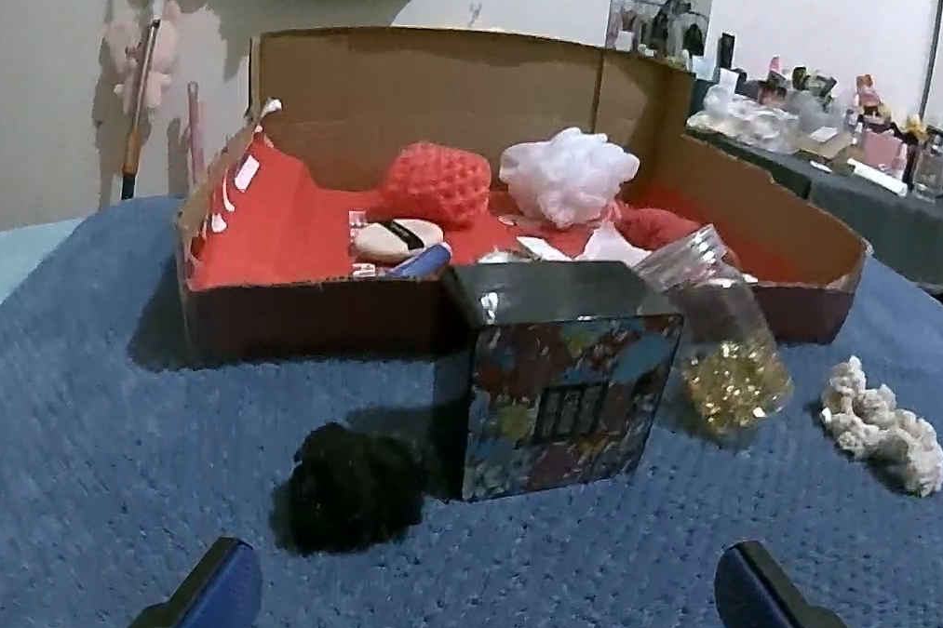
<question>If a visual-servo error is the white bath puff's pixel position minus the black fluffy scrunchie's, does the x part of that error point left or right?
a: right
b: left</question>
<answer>a</answer>
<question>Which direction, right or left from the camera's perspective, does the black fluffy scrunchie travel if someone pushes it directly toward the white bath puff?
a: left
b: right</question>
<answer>b</answer>
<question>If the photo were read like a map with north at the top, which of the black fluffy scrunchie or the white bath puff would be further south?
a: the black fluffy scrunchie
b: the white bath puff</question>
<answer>a</answer>
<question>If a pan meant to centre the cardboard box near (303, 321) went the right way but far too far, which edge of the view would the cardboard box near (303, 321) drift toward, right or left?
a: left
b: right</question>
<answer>b</answer>
